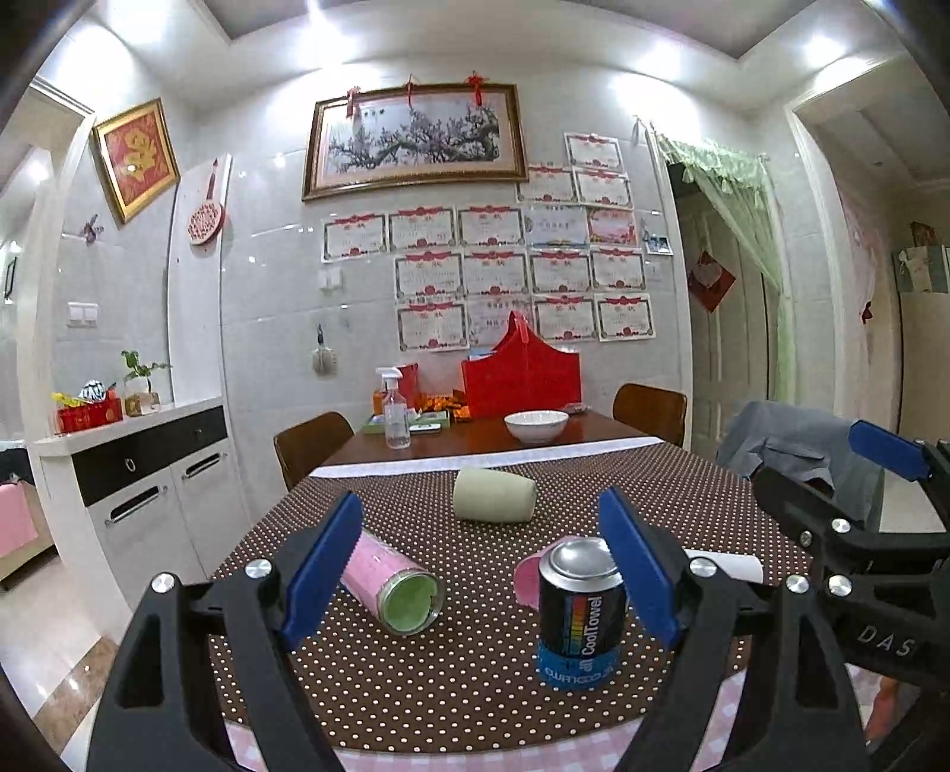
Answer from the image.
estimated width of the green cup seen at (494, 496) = 76 mm
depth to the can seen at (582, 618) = 194 mm
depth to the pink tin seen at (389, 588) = 275 mm
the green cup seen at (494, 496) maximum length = 117 mm
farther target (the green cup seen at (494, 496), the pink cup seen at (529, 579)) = the green cup
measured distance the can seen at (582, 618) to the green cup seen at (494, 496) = 294 mm
